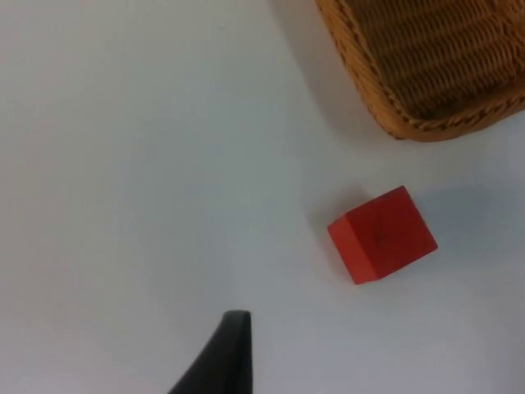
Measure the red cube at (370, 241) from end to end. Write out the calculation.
Physical size ~ 6.4 cm
Opposite edges: (341, 257), (421, 215)
Apparent size = sqrt((421 - 341)**2 + (257 - 215)**2) = 90 px
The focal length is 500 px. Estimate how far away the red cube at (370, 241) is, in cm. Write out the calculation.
Depth = focal length * physical size / apparent size = 500 * 6.4 / 90 = 35.6 cm
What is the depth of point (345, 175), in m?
0.39
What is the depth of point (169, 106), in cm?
38.7
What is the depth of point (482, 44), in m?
0.42
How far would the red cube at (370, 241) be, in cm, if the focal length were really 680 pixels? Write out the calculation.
Depth = focal length * physical size / apparent size = 680 * 6.4 / 90 = 48.4 cm
